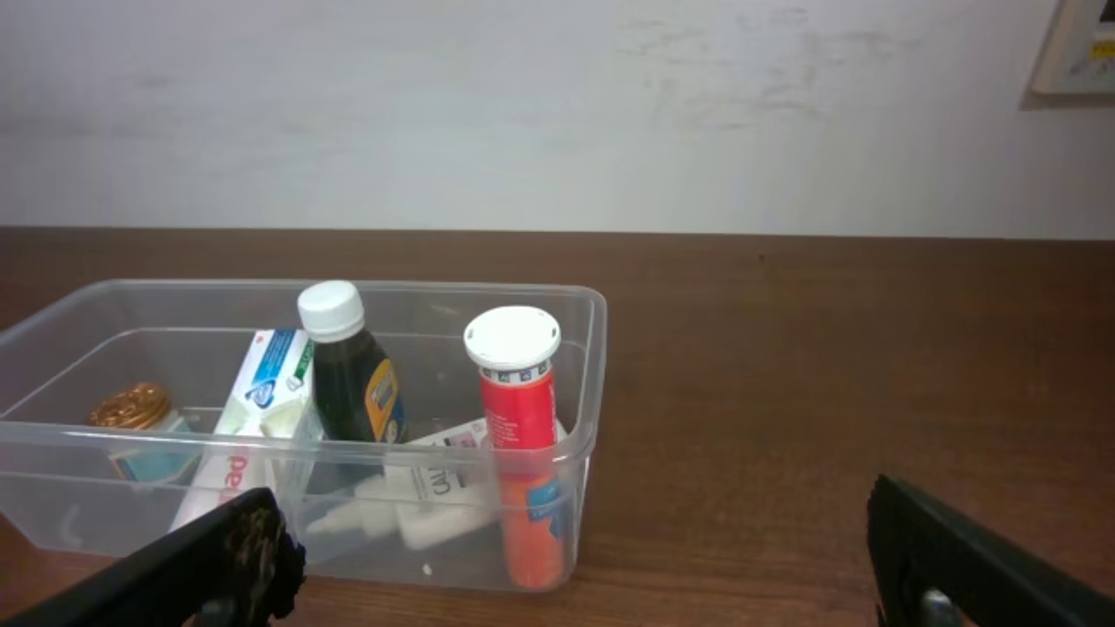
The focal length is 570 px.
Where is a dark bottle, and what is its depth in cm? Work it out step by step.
Position in the image: (358, 399)
Edges: (314, 370), (386, 357)
Apparent size = √((386 - 314)² + (370 - 357)²) = 73 px
Physical size ≈ 3.8 cm
Distance = focal length × physical size / apparent size = 570 × 3.8 / 73 = 29.7 cm
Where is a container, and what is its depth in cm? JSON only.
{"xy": [161, 331], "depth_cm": 36.7}
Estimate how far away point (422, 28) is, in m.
0.560
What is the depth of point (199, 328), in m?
0.361
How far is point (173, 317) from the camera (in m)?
0.360
